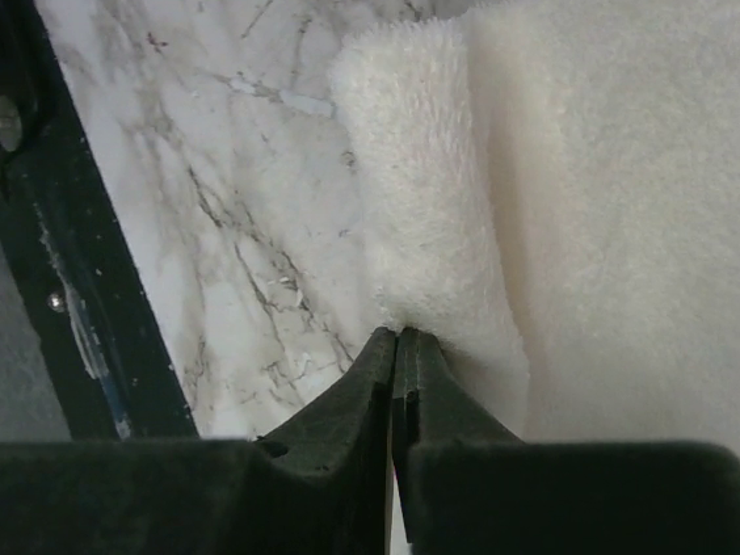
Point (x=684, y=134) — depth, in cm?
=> About 11 cm
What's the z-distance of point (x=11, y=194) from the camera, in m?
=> About 0.36 m
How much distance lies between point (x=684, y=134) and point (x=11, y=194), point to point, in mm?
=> About 370 mm
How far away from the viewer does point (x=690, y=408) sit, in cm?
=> About 12 cm
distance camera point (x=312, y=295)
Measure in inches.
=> About 8 in
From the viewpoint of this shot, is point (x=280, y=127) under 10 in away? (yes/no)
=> Yes
